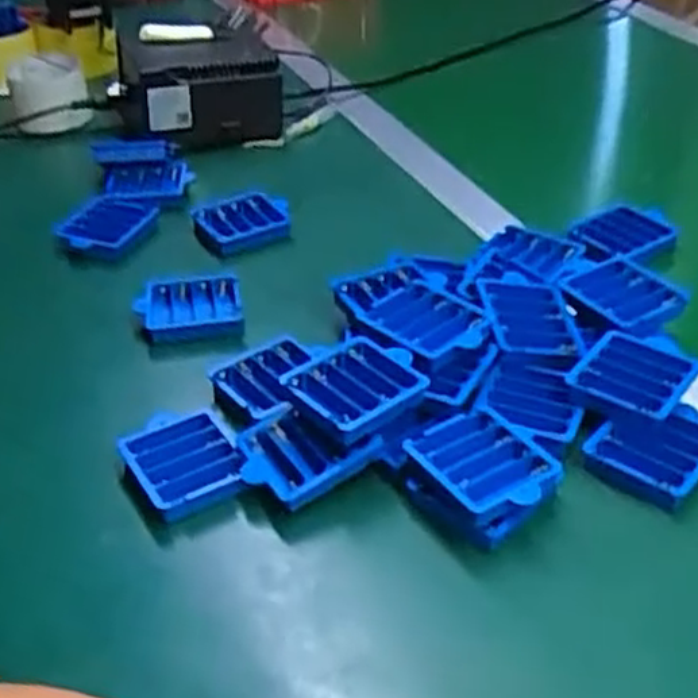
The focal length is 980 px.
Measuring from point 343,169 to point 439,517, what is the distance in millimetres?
480

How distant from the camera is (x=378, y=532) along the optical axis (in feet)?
1.827

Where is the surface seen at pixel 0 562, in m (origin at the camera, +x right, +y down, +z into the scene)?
(-0.196, 0.120, 0.543)

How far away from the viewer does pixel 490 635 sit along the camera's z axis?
50.6cm

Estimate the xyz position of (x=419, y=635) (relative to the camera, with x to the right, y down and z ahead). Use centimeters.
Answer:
(3.6, 14.8, 50.6)

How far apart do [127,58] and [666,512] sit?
0.653 metres

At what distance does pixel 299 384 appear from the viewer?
1.944 ft

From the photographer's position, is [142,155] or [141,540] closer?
[141,540]

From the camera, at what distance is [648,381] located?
62.1cm

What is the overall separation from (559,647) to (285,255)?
0.407 m

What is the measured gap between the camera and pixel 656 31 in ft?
3.967

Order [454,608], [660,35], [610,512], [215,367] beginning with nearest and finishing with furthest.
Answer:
[454,608] → [610,512] → [215,367] → [660,35]

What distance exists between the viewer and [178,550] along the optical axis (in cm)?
55.2

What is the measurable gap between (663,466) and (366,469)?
173mm

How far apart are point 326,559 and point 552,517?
0.452ft

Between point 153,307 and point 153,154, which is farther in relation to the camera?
point 153,154

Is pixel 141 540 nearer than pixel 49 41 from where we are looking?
Yes

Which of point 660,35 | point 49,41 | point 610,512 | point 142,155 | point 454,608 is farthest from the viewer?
point 660,35

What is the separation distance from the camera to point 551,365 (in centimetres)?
65.3

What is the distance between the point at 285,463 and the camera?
57.1 cm

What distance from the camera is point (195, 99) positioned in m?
0.929

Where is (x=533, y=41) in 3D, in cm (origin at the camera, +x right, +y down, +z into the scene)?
(22.4, -37.3, 120.8)

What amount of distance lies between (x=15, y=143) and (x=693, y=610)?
782 mm
